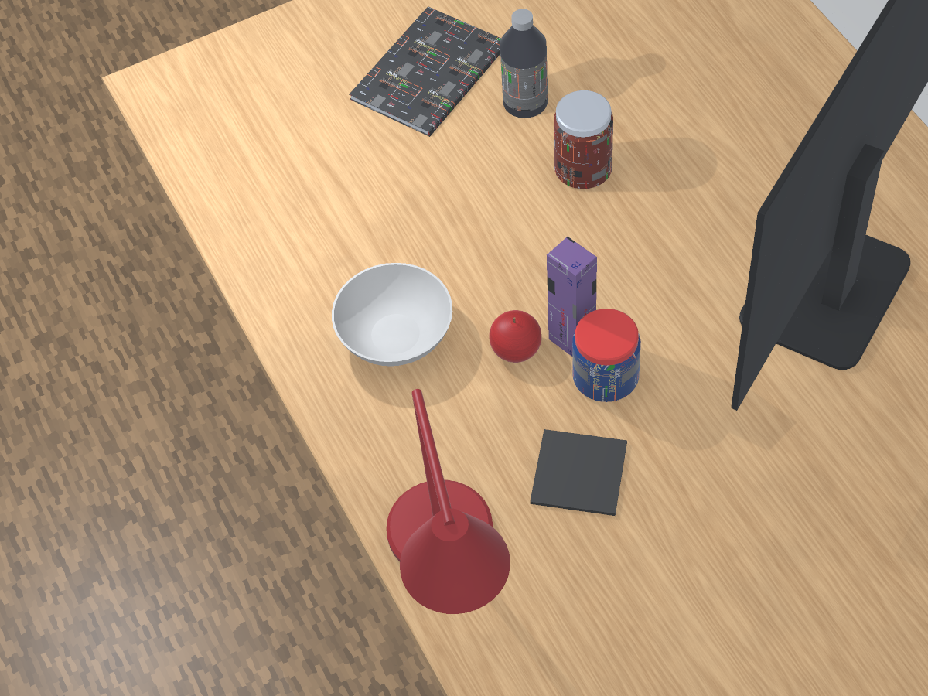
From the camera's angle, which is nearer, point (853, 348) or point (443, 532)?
point (443, 532)

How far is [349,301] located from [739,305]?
1.733ft

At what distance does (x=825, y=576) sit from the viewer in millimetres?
2105

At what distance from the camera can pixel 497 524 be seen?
2.170 m

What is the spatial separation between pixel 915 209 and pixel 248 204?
37.10 inches

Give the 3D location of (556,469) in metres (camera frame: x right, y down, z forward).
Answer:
(0.118, 0.154, 2.204)

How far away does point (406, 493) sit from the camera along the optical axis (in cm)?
218.3

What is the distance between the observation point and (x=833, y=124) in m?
1.906

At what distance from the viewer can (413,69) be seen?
2.600 metres

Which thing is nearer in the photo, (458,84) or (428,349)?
(428,349)

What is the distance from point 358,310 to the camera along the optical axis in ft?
7.694

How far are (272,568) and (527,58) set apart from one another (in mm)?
1180

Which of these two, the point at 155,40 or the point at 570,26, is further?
the point at 155,40

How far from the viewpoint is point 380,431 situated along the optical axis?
225.7cm

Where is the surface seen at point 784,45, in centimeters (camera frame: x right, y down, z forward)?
(48.2, -45.6, 260.1)

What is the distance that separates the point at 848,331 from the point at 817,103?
1.357ft

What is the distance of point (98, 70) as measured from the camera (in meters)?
3.909
